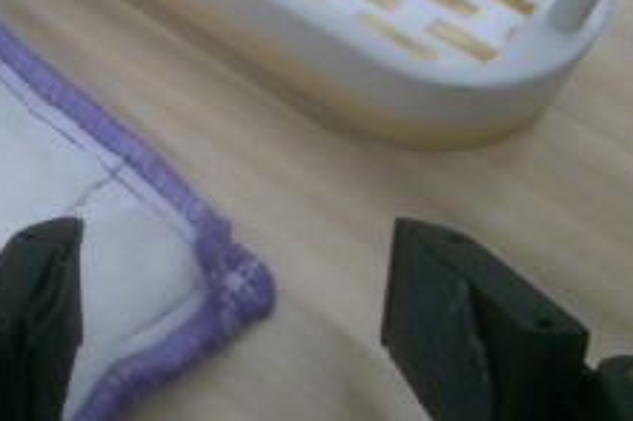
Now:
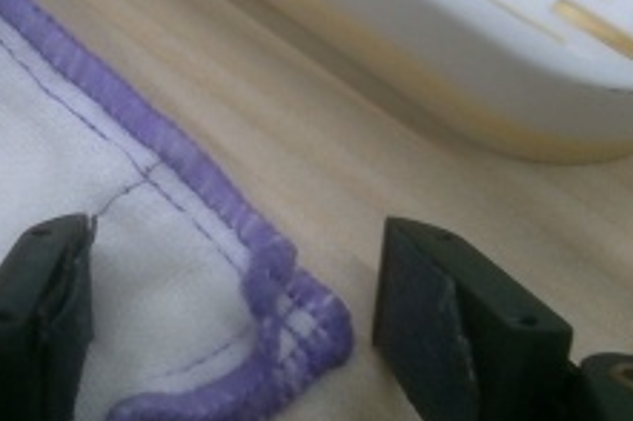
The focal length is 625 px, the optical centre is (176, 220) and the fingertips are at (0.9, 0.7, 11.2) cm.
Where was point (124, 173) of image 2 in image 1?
[96, 172]
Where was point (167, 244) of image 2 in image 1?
[132, 223]
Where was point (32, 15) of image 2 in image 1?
[23, 56]
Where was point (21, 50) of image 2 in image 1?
[15, 82]
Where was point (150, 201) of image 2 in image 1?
[117, 193]
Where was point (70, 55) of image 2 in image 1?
[53, 85]
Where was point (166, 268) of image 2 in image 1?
[132, 240]
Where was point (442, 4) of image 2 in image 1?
[336, 35]
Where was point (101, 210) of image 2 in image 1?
[79, 201]
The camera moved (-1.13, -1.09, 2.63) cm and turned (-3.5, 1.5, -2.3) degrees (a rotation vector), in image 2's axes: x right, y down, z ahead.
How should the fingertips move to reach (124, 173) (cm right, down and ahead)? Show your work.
In image 1: (96, 172)
Lens distortion: small
Corrected for the turn = (96, 172) rotated by (3.5, -1.5, 2.3) degrees = (81, 130)
Shift in x = 81 − 124 = -43 px
Pixels from centre = 81 − 176 = -95 px
Depth = (focal length × move right − pixels from centre × move ahead) / shift = (625 × (-1.13) − (-95) × 2.63) / (-43) = (-706.25 − (-249.85)) / (-43) = -456.4 / (-43) = 10.6 cm
Right of the camera = (x − centre x) × depth / focal length = (124 − 176) × 10.6 / 625 = -0.9 cm
Down from the camera = (y − centre y) × depth / focal length = (173 − 220) × 10.6 / 625 = -0.8 cm
From the fingertips = (right, down, depth) − fingertips = (-0.9, -0.8, 10.6) − (0.9, 0.7, 11.2) = (-1.8, -1.5, -0.6) cm
Would the fingertips close on that exact spot? maybe
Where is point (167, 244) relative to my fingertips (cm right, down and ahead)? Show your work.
In image 1: (132, 223)
Lens distortion: small
Corrected for the turn = (132, 223) rotated by (3.5, -1.5, 2.3) degrees = (116, 183)
Shift in y = 183 − 244 = -61 px
Pixels from centre = 183 − 220 = -37 px
Depth = (focal length × move down − pixels from centre × move ahead) / shift = (625 × (-1.09) − (-37) × 2.63) / (-61) = (-681.25 − (-97.31)) / (-61) = -583.94 / (-61) = 9.6 cm
Right of the camera = (x − centre x) × depth / focal length = (167 − 176) × 9.6 / 625 = -0.1 cm
Down from the camera = (y − centre y) × depth / focal length = (244 − 220) × 9.6 / 625 = 0.4 cm
From the fingertips = (right, down, depth) − fingertips = (-0.1, 0.4, 9.6) − (0.9, 0.7, 11.2) = (-1.0, -0.3, -1.6) cm
Would the fingertips close on that exact spot? yes
